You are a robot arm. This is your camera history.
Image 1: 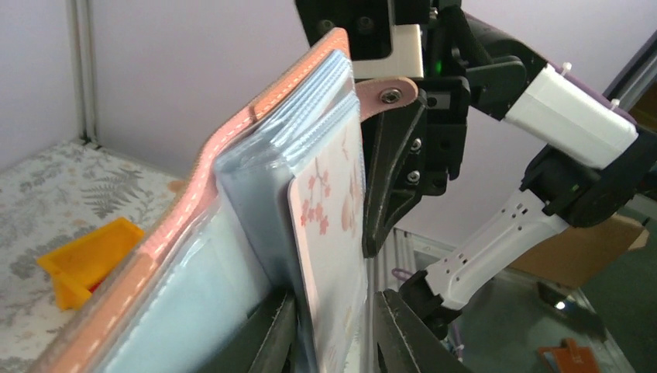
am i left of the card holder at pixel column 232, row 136 Nope
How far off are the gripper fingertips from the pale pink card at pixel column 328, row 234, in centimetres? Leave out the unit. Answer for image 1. 2.1
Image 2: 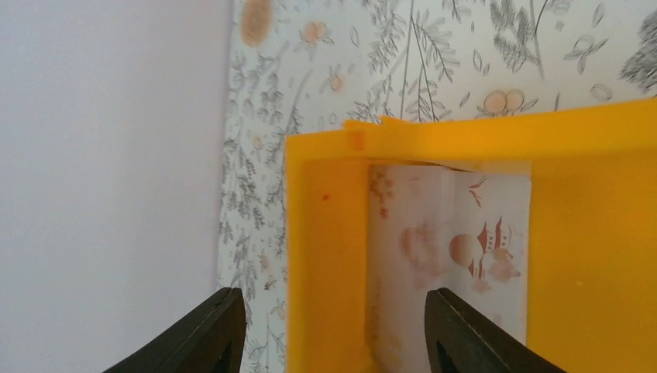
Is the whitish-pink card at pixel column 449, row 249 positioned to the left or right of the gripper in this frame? right
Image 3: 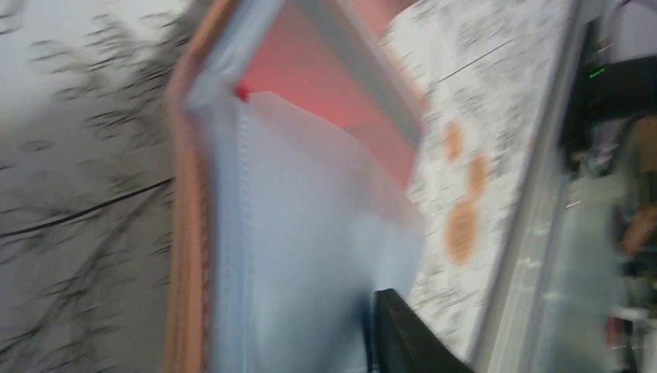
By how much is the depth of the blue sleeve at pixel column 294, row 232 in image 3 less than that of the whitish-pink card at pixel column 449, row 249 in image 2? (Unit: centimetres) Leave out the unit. 3.5
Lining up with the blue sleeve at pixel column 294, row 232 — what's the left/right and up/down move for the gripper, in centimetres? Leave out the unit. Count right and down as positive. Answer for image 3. [-1.1, -2.3]
